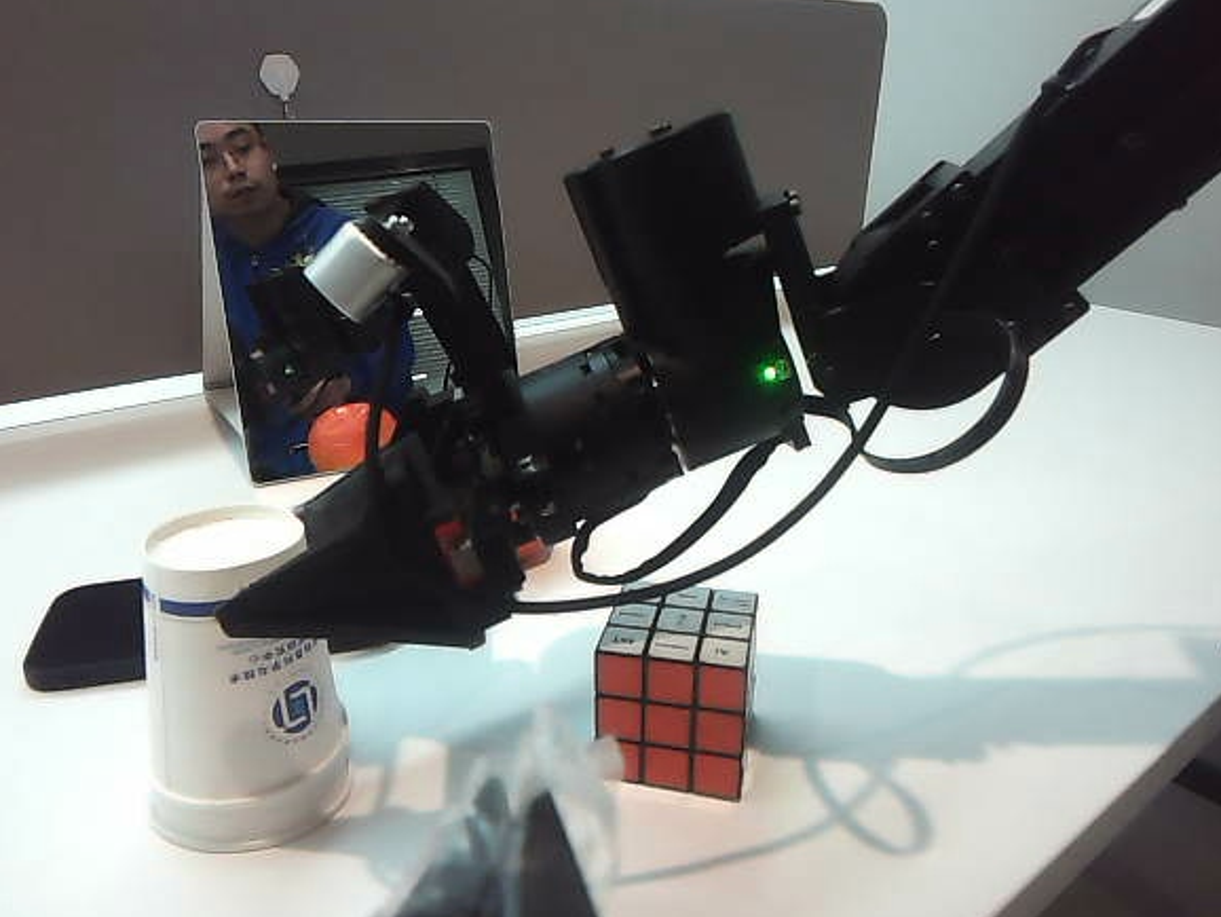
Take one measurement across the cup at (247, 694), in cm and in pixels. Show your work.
True size ≈ 11.9 cm
Edges: (240, 508), (253, 848)
Apparent size = sqrt((253 - 240)^2 + (848 - 508)^2) = 340 px
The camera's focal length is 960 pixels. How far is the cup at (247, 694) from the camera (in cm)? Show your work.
Distance = focal length * true size / apparent size = 960 * 11.9 / 340 = 33.6 cm
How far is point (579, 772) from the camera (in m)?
0.377
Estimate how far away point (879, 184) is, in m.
1.358
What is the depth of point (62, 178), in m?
0.680
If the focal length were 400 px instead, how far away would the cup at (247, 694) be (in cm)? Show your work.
Distance = focal length * true size / apparent size = 400 * 11.9 / 340 = 14.0 cm
